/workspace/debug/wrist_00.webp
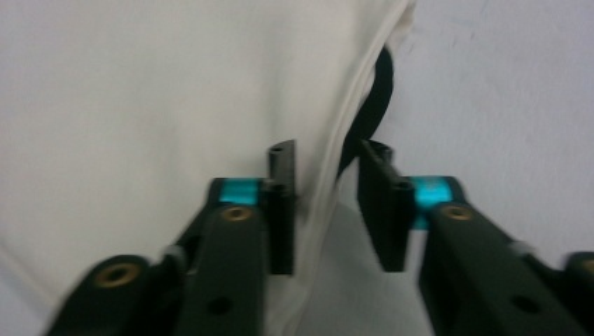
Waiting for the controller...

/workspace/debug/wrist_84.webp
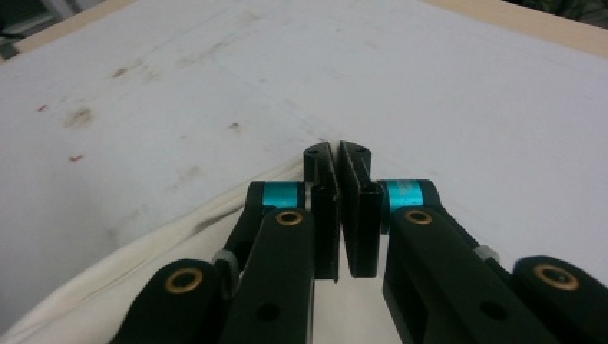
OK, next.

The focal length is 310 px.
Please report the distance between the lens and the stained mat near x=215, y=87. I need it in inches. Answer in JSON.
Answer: {"value_in": 11}
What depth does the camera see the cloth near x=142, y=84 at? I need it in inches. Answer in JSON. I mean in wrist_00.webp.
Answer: {"value_in": 6}
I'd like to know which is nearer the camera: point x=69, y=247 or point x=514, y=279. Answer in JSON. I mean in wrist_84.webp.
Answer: {"value": "point x=514, y=279"}
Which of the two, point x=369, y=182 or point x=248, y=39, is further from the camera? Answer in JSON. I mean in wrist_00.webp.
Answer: {"value": "point x=248, y=39"}
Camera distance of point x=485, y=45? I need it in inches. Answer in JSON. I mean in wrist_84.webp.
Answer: {"value_in": 11}
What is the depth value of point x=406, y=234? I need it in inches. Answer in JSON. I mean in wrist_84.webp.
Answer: {"value_in": 3}
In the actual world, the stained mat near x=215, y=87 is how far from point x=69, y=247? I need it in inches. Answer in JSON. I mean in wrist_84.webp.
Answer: {"value_in": 7}
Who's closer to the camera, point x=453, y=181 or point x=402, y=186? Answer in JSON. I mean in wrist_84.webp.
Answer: {"value": "point x=402, y=186"}
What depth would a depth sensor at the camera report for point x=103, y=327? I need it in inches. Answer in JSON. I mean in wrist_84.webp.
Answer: {"value_in": 7}
